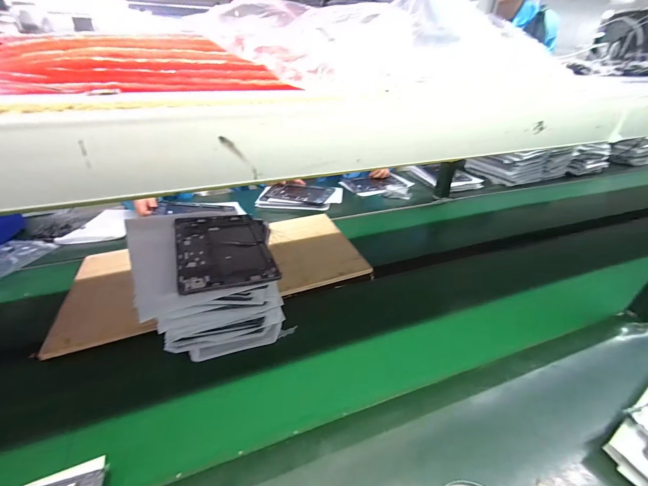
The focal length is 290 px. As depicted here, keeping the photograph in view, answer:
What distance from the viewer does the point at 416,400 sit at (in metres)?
0.493

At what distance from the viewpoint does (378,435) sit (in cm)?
46.4

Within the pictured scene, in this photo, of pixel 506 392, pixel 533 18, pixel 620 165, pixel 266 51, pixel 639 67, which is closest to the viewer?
pixel 266 51

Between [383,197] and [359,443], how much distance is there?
89.8 centimetres

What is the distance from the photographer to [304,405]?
497 mm

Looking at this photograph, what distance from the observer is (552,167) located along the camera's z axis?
133.5cm

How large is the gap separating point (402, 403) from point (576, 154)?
1488mm

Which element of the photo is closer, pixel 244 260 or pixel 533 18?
pixel 244 260

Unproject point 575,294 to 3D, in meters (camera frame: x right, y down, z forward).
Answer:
(0.638, 0.131, 0.735)

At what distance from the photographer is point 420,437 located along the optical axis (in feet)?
1.513

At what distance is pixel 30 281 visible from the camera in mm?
751

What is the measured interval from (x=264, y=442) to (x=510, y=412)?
41.0 cm

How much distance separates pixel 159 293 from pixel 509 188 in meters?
1.398

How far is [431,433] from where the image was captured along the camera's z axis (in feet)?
1.524

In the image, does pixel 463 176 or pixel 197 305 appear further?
pixel 463 176

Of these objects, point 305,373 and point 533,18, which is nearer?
point 305,373

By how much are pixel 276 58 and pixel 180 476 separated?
53.0cm

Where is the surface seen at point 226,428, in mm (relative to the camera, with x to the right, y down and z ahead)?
(-152, 287, 450)

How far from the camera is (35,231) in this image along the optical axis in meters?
1.001

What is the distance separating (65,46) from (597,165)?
1.907 metres

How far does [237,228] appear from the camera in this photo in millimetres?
653

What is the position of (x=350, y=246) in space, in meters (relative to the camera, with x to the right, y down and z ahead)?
(0.075, 0.011, 0.832)

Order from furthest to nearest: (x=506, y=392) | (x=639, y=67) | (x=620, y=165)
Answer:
(x=620, y=165)
(x=639, y=67)
(x=506, y=392)
